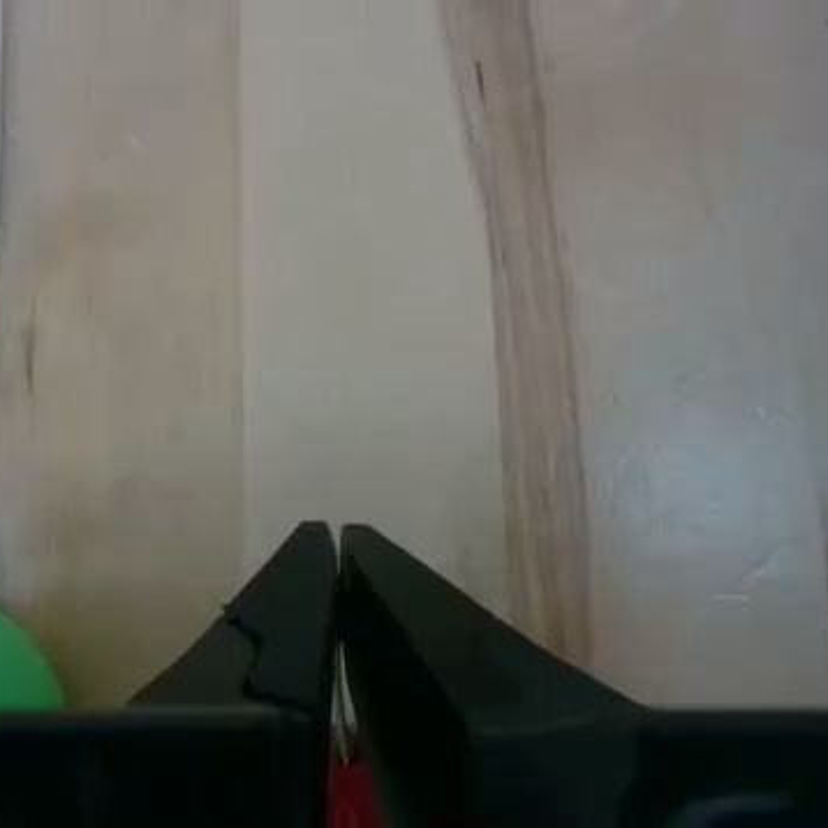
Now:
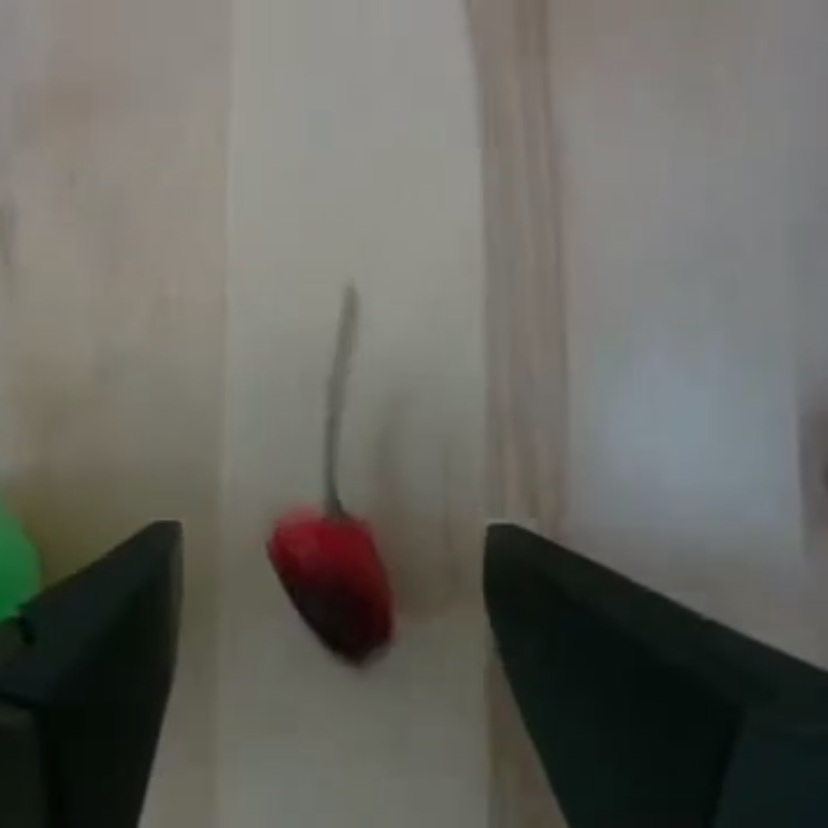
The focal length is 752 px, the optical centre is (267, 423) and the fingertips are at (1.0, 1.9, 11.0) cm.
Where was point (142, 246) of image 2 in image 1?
[159, 364]
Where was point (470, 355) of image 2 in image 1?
[485, 468]
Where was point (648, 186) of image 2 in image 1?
[654, 296]
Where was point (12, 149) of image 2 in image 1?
[36, 269]
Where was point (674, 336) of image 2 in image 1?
[689, 451]
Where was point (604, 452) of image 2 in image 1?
[627, 576]
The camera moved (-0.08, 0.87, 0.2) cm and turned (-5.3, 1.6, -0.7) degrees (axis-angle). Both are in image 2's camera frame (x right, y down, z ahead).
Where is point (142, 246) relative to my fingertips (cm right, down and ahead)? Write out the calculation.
Match in image 1: (159, 364)
Lens distortion: small
Without the rotation = (159, 364) rotated by (5.3, -1.6, 0.7) degrees = (137, 291)
Parallax in y = 291 − 246 = 45 px
Pixels from centre = 291 − 423 = -132 px
Depth = (focal length × move down − pixels from centre × move ahead) / parallax = (752 × 0.87 − (-132) × 0.2) / 45 = (654.24 − (-26.4)) / 45 = 680.64 / 45 = 15.1 cm
Right of the camera = (x − centre x) × depth / focal length = (142 − 267) × 15.1 / 752 = -2.5 cm
Down from the camera = (y − centre y) × depth / focal length = (246 − 423) × 15.1 / 752 = -3.6 cm
From the fingertips = (right, down, depth) − fingertips = (-2.5, -3.6, 15.1) − (1.0, 1.9, 11.0) = (-3.5, -5.5, 4.1) cm
Between the fingers? no
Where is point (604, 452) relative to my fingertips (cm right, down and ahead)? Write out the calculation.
Match in image 1: (627, 576)
Lens distortion: small
Without the rotation = (627, 576) rotated by (5.3, -1.6, 0.7) degrees = (595, 507)
Parallax in y = 507 − 452 = 55 px
Pixels from centre = 507 − 423 = 84 px
Depth = (focal length × move down − pixels from centre × move ahead) / parallax = (752 × 0.87 − 84 × 0.2) / 55 = (654.24 − 16.8) / 55 = 637.44 / 55 = 11.6 cm
Right of the camera = (x − centre x) × depth / focal length = (604 − 267) × 11.6 / 752 = 5.2 cm
Down from the camera = (y − centre y) × depth / focal length = (452 − 423) × 11.6 / 752 = 0.4 cm
From the fingertips = (right, down, depth) − fingertips = (5.2, 0.4, 11.6) − (1.0, 1.9, 11.0) = (4.2, -1.5, 0.6) cm
Between the fingers? maybe
